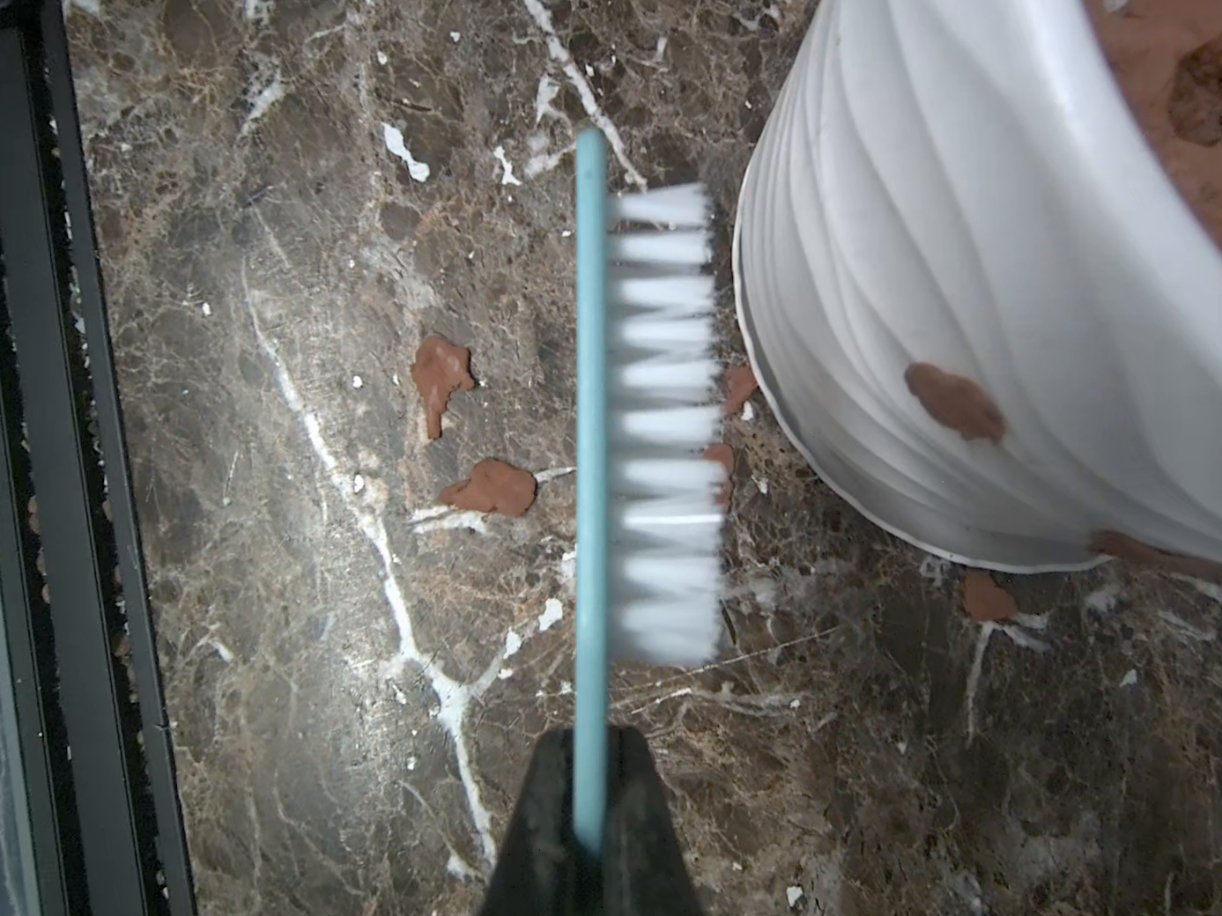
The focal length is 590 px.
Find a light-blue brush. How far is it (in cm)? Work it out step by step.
Pixel: (622, 308)
Opposite edges: (577, 492), (719, 493)
Size in pixels = sqrt((719 - 577)^2 + (493 - 492)^2) = 142 px
Actual size: about 2.0 cm
Depth = focal length * actual size / size in pixels = 590 * 2.0 / 142 = 8.3 cm
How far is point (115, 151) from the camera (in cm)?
26.6
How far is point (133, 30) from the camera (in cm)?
27.2
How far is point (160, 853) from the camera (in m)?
0.234
